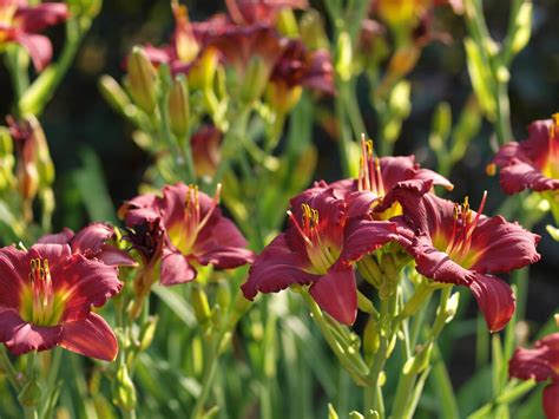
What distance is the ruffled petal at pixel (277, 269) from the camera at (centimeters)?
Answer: It's 106.4 cm away.
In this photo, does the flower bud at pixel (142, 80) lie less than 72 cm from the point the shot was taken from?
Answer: no
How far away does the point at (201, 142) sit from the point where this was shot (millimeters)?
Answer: I'd estimate 1525 mm.
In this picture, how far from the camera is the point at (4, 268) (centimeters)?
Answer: It's 107.0 cm away.
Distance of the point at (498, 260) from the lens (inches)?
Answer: That's 42.4 in.
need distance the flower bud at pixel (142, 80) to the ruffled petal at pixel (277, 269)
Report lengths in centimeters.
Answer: 29.5 cm
